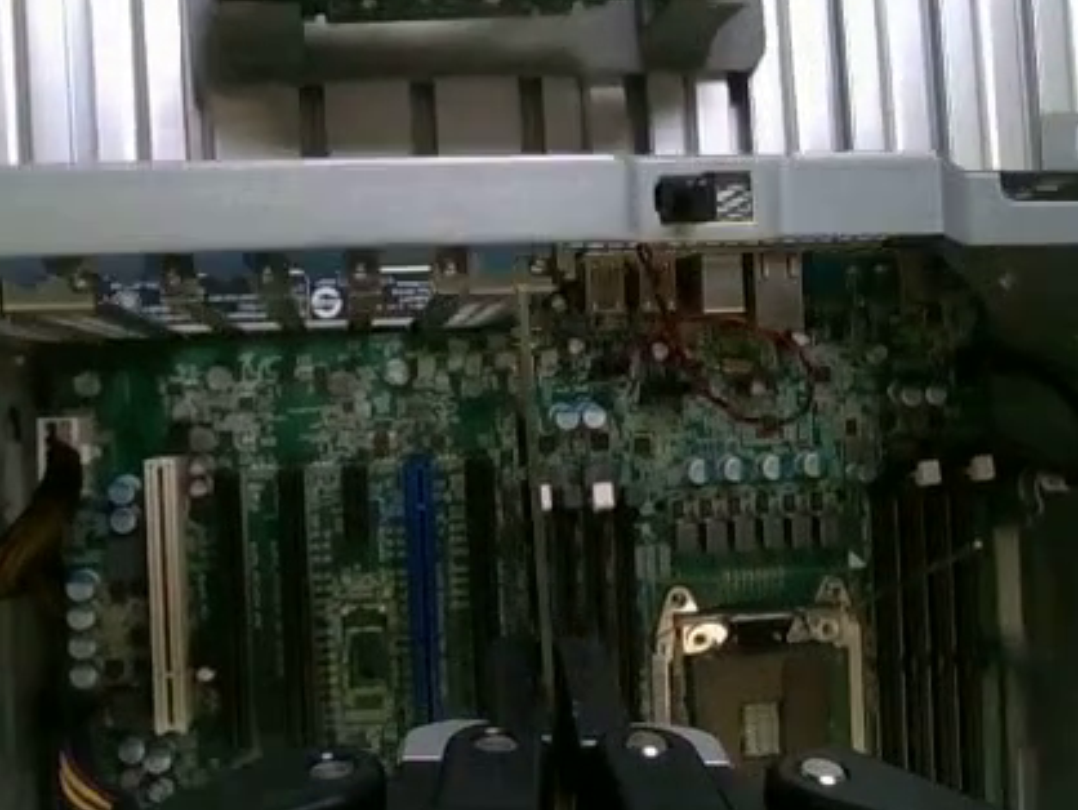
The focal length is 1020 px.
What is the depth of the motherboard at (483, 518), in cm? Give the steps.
Real size ≈ 27.6 cm
Edge pixels: (69, 548), (869, 492)
Size in pixels = √((869 − 69)² + (548 − 492)²) = 802 px
Depth = focal length × real size ÷ size in pixels = 1020 × 27.6 ÷ 802 = 35.1 cm
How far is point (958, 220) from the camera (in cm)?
21.7
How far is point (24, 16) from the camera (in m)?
0.348
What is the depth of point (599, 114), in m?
0.377
